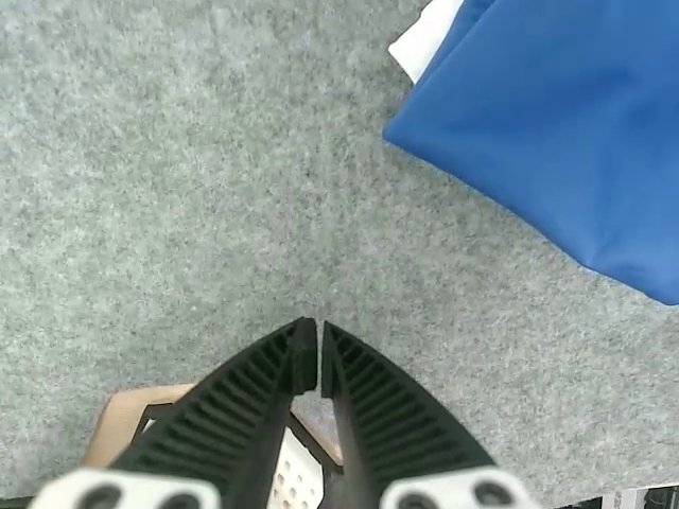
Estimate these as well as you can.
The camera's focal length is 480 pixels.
Which is at a greater distance from the camera, the folded blue shirt located at (562, 139) or the point at (532, 238)?
Answer:
the point at (532, 238)
Work out how far the point at (654, 341) is from the camera's viewpoint. Give it in cm.
Answer:
25.5 cm
Say which is nearer to the lens: the point at (298, 344) or the point at (570, 64).
Answer:
the point at (298, 344)
The point at (408, 291) is how far from the camera? Give it in cm.
Answer:
23.8 cm
Need depth of the point at (597, 351) from the camera. Give it in cm.
Answer:
25.5 cm
what's the real distance the folded blue shirt located at (562, 139) to the point at (597, 351)
Give it in cm.
Answer:
12.7 cm
I want to know how far the point at (579, 413) is from the camera. Give it in cm.
Answer:
26.4 cm
